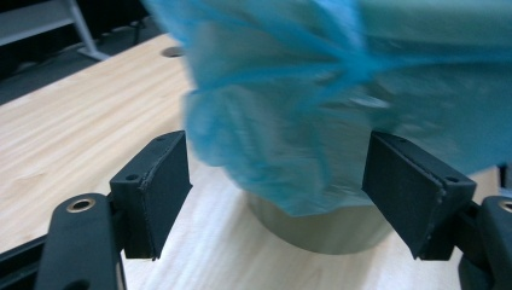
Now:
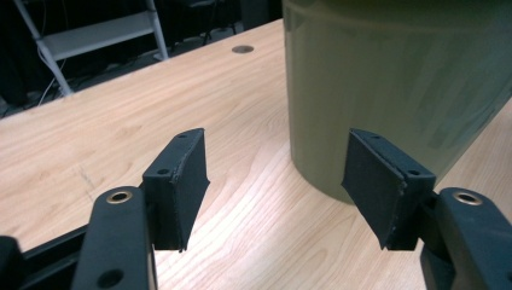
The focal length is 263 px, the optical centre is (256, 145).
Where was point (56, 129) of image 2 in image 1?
out of view
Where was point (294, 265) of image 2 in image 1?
out of view
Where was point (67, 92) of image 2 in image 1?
out of view
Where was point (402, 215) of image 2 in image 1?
on the gripper
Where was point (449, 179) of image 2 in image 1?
hidden
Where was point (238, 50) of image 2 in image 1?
[168, 53]
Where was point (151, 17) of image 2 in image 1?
[67, 5]
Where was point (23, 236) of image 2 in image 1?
out of view
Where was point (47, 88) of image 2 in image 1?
out of view
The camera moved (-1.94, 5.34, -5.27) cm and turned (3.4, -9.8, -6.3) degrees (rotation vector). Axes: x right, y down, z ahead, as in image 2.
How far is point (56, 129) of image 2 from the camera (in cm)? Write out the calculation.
Same point in image 1: out of view, so can't triangulate
Depth ≈ 37.0 cm
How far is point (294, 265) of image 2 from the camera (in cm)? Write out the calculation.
Same point in image 1: out of view, so can't triangulate
Depth ≈ 21.6 cm
